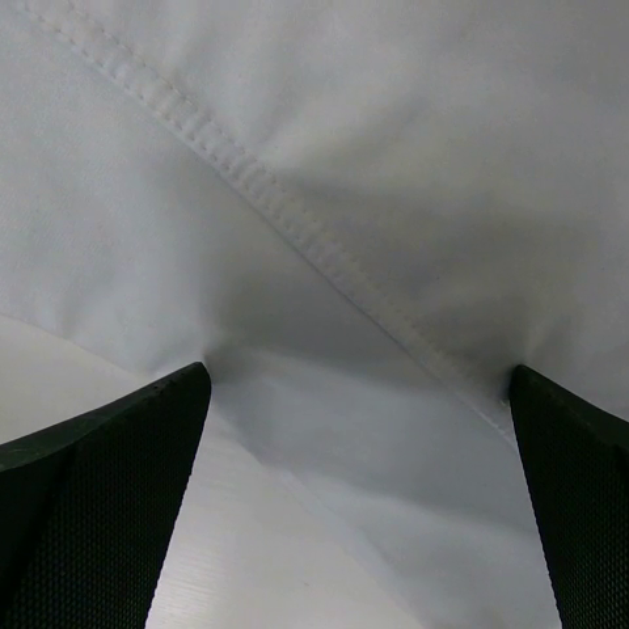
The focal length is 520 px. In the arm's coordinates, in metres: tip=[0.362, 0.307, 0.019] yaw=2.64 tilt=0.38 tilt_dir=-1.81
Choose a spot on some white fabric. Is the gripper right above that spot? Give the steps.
White fabric: at (364, 206)
Where the gripper would land: (358, 376)
Error right in the image: about 0.003 m
Error up in the image: about 0.052 m
Image right, in the arm's axes = (cos(yaw), sin(yaw)) = (cos(2.64), sin(2.64)) = (-0.877, 0.481)
Image up, in the arm's axes = (-sin(yaw), cos(yaw)) = (-0.481, -0.877)
Move = error right * image right + error up * image up = 0.003 * (-0.877, 0.481) + 0.052 * (-0.481, -0.877) = (-0.028, -0.044) m
New position = tip + move = (0.362, 0.307) + (-0.028, -0.044) = (0.334, 0.263) m
Distance to move = sqrt((-0.028)^2 + (-0.044)^2) = 0.052 m
Lined up (within 0.02 m)? 0.052 >= 0.02, so no
